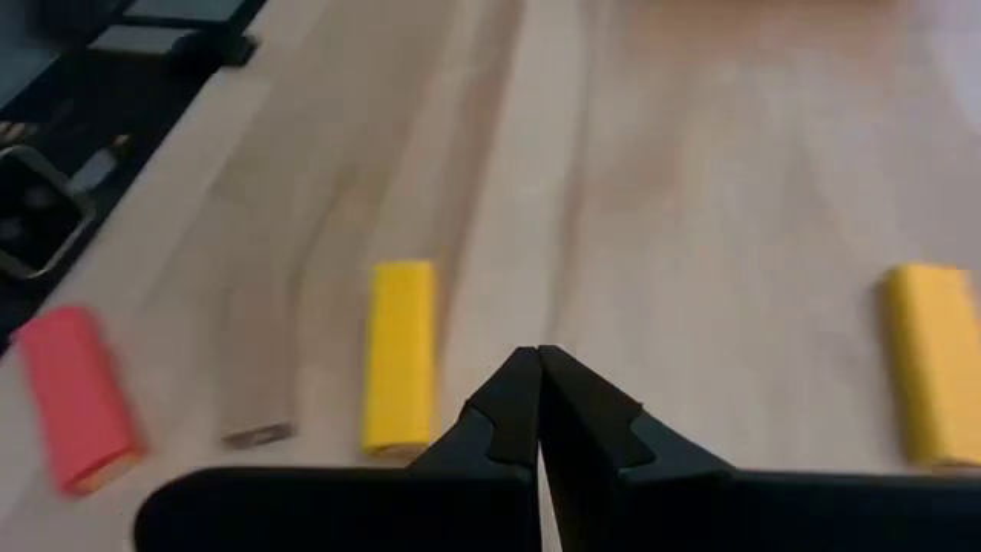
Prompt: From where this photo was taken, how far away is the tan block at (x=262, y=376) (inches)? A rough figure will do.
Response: 7 in

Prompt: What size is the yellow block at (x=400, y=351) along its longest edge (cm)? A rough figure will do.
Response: 7 cm

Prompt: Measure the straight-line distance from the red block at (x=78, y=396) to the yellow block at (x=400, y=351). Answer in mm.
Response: 119 mm

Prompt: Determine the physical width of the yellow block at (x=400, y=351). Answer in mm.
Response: 24 mm

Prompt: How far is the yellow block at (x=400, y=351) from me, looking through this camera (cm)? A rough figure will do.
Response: 18 cm

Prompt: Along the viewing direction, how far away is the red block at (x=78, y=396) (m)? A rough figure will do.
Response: 0.18 m

